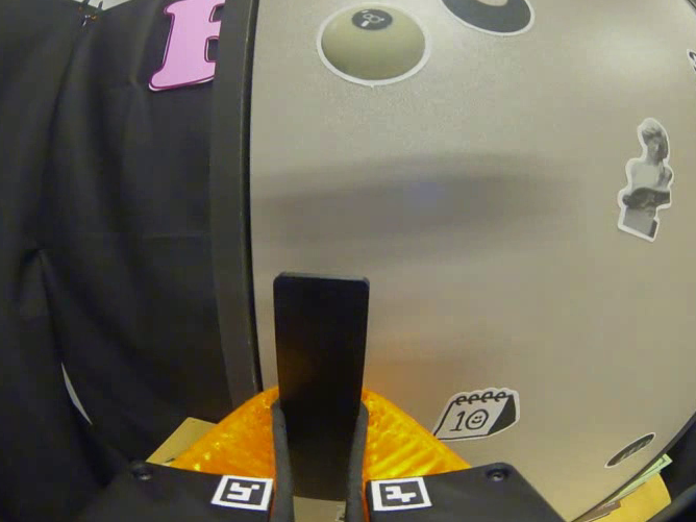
<question>What's the range from the camera to the surface at 582,96?</question>
<answer>106 mm</answer>
<question>Find the depth of the surface at 340,295.</question>
<answer>94 mm</answer>
<question>Need the farther of the surface at 575,392 and the surface at 340,312 from the camera.</question>
<answer>the surface at 575,392</answer>
<question>depth of the surface at 145,175</question>
<answer>511 mm</answer>
<question>depth check: the surface at 68,152 vs the surface at 503,371, which is farther</question>
<answer>the surface at 68,152</answer>
<question>I'd like to know the distance between the surface at 503,371 and the surface at 340,312.</question>
<answer>97 mm</answer>
